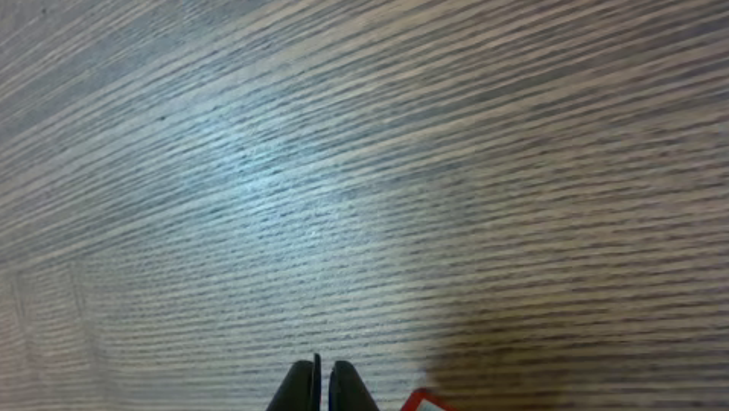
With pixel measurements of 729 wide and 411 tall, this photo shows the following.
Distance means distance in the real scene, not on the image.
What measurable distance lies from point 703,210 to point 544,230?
27mm

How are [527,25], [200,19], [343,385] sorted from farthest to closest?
1. [200,19]
2. [527,25]
3. [343,385]

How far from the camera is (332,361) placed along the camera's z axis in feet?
0.410

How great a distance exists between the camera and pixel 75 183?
0.154m

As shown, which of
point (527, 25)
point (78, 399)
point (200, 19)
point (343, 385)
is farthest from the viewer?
point (78, 399)

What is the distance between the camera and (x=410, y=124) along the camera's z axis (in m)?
0.111

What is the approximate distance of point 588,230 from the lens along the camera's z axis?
3.94 inches

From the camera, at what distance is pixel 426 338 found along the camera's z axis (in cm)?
11.5

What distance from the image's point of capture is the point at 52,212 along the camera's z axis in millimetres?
159

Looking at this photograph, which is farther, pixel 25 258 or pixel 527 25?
pixel 25 258

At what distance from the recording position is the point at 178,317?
14.3 cm

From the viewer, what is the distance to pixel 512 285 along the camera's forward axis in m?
0.107

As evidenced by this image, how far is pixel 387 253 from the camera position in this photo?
4.58 inches

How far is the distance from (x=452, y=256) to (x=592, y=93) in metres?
0.043

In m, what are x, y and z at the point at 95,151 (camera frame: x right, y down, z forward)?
(-0.085, -0.017, 0.149)

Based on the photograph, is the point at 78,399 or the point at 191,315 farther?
the point at 78,399

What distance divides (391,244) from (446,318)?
0.068 feet

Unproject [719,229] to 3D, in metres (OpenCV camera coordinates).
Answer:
(0.063, 0.004, 0.093)

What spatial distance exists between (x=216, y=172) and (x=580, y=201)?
0.089 m

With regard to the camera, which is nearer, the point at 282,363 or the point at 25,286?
the point at 282,363

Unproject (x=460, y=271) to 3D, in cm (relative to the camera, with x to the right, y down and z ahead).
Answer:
(2.1, 1.4, 11.0)

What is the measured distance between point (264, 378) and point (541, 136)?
0.093 m
